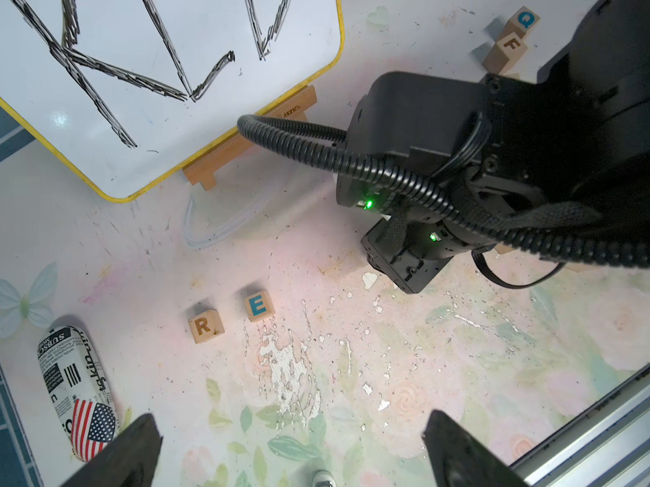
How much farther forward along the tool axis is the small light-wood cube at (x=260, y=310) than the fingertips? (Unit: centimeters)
20.5 cm.
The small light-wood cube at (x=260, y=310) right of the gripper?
Nope.
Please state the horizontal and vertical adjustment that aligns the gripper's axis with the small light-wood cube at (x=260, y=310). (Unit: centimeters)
Left: 3.7 cm, down: 11.0 cm.
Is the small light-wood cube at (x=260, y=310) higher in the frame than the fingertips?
Yep.
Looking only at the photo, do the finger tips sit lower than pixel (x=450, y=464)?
Nope.
